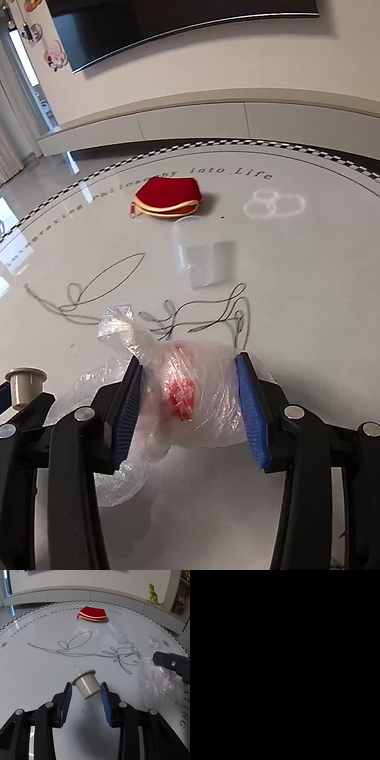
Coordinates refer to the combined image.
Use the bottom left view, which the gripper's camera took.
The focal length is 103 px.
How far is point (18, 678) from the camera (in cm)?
16.6
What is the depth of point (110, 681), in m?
0.17
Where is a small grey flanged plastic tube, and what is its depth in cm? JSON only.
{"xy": [87, 687], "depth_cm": 10.3}
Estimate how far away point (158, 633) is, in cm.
30.4
